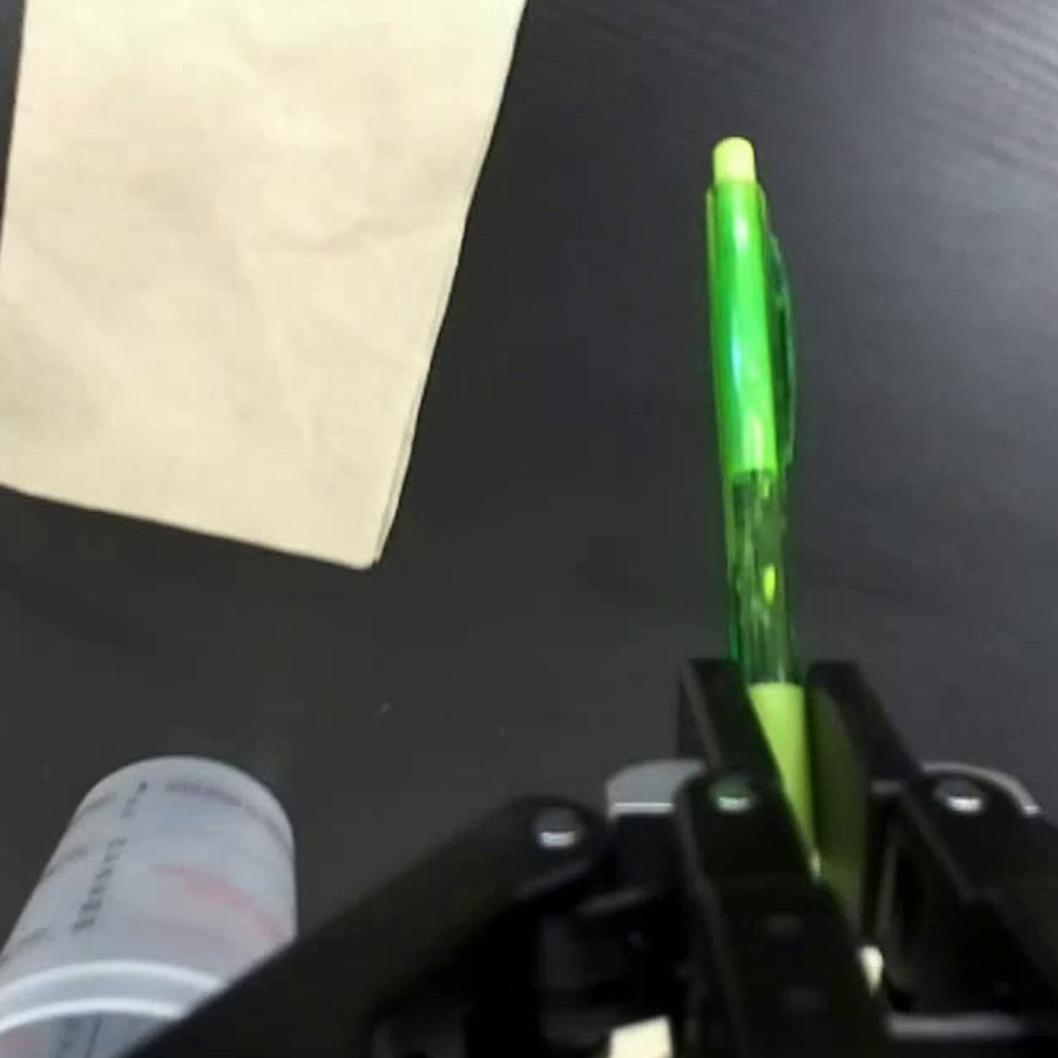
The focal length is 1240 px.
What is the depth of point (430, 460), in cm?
33.7
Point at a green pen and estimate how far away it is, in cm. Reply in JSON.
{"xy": [747, 288], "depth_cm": 18.2}
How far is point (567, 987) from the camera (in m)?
0.122
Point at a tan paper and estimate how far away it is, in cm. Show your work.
Pixel: (252, 127)
Edge pixels: (7, 185), (449, 283)
Size in the image = √((449 − 7)² + (283 − 185)²) = 453 px
Physical size ≈ 10.6 cm
Depth = focal length × physical size ÷ size in the image = 1240 × 10.6 ÷ 453 = 29.0 cm
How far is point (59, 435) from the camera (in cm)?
32.1
